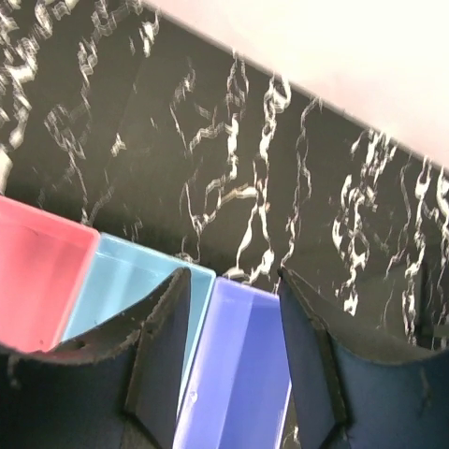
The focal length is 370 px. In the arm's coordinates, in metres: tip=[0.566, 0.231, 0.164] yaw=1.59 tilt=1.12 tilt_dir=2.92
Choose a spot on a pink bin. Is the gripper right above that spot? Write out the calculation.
Pink bin: pixel (11, 264)
Going straight down, the gripper lands at: (148, 288)
Offset right in the picture: about -0.092 m
Offset up in the picture: about 0.015 m
Picture right, in the arm's axes = (cos(yaw), sin(yaw)) = (cos(1.59), sin(1.59)) = (-0.019, 1.000)
Picture up, in the arm's axes = (-sin(yaw), cos(yaw)) = (-1.000, -0.019)
Move = offset right * picture right + offset up * picture up = -0.092 * (-0.019, 1.000) + 0.015 * (-1.000, -0.019) = (-0.013, -0.092) m
Goal = tip + move = (0.566, 0.231) + (-0.013, -0.092) = (0.553, 0.139) m
Length of the move = sqrt((-0.013)^2 + (-0.092)^2) = 0.093 m
Lined up (within 0.02 m)? 0.093 >= 0.02, so no
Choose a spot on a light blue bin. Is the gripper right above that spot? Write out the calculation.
Light blue bin: pixel (127, 270)
Going straight down, the gripper lands at: (148, 288)
Offset right in the picture: about -0.017 m
Offset up in the picture: about 0.013 m
Picture right, in the arm's axes = (cos(yaw), sin(yaw)) = (cos(1.59), sin(1.59)) = (-0.019, 1.000)
Picture up, in the arm's axes = (-sin(yaw), cos(yaw)) = (-1.000, -0.019)
Move = offset right * picture right + offset up * picture up = -0.017 * (-0.019, 1.000) + 0.013 * (-1.000, -0.019) = (-0.013, -0.017) m
Goal = tip + move = (0.566, 0.231) + (-0.013, -0.017) = (0.553, 0.214) m
Length of the move = sqrt((-0.013)^2 + (-0.017)^2) = 0.021 m
Lined up (within 0.02 m)? 0.021 >= 0.02, so no
